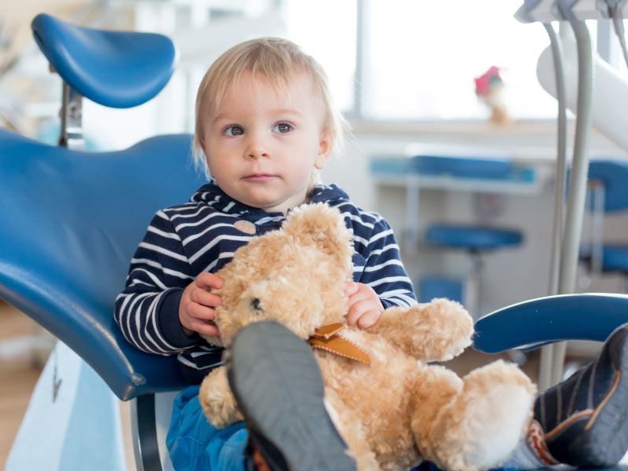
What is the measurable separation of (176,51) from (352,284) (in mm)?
685

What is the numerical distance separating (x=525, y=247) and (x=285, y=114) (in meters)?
3.03

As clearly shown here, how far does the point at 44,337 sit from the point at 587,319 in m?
2.52

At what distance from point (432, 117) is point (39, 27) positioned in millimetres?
3127

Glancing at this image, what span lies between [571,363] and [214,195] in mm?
2221

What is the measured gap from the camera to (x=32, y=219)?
106 cm

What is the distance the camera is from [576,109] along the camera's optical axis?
114cm

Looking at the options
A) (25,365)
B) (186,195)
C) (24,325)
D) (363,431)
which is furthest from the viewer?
(24,325)

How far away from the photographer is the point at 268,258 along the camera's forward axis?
2.41 feet

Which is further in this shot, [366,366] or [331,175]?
[331,175]

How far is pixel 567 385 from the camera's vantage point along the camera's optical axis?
2.44 feet

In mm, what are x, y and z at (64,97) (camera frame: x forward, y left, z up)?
(1253, 430, 238)

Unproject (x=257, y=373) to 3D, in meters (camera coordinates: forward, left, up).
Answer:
(0.56, 0.04, -0.11)

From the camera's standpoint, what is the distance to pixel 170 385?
3.34ft

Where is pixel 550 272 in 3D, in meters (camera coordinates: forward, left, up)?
(1.19, -0.39, -0.06)

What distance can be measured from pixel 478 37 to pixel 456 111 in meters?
0.41

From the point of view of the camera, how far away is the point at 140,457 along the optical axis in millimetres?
1025

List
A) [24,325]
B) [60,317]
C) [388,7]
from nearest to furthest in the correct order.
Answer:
[60,317] < [24,325] < [388,7]

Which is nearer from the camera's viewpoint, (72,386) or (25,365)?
(72,386)

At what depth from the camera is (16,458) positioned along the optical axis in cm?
122

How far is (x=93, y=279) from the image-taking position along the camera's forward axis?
1.05 m

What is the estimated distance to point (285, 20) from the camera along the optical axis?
8.21ft

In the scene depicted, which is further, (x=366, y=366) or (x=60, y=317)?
(x=60, y=317)
